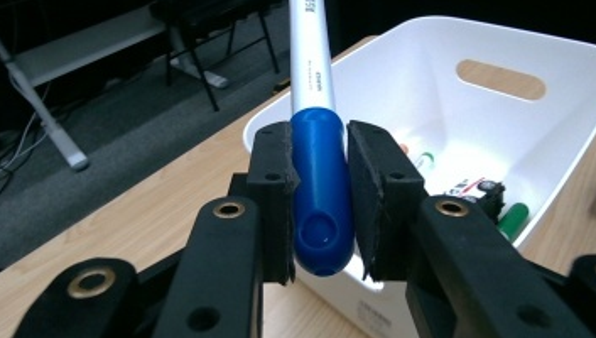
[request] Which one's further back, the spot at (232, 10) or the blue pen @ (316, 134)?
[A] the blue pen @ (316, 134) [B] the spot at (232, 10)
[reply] [B]
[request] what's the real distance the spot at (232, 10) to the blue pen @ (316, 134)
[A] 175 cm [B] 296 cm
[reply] [A]
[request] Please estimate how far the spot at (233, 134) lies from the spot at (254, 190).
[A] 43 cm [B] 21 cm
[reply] [A]
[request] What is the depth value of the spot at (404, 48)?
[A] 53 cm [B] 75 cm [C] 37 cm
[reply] [C]
